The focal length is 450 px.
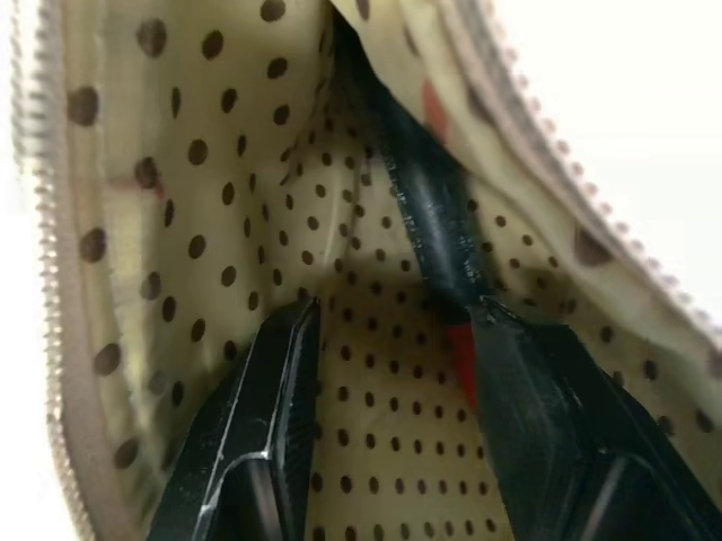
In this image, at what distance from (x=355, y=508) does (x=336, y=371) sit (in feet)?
0.099

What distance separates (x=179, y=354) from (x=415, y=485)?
67 millimetres

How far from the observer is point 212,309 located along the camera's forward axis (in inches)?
2.90

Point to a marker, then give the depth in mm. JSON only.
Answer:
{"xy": [423, 224], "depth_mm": 111}

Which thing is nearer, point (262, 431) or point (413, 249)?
point (262, 431)

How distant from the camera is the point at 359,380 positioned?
0.110m

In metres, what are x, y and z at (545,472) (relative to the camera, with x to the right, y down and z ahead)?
(0.028, 0.030, 0.064)

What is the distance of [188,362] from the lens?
0.226ft

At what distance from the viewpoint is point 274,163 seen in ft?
0.296

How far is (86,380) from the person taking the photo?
0.058m

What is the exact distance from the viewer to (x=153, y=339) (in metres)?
0.062

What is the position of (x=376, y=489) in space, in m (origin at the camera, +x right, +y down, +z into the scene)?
(0.005, 0.050, 0.100)

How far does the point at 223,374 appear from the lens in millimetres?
78

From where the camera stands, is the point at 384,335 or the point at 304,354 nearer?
the point at 304,354

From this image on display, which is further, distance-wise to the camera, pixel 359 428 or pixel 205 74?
pixel 359 428

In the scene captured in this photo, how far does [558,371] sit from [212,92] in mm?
66

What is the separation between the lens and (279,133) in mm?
85

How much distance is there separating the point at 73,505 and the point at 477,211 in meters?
0.097
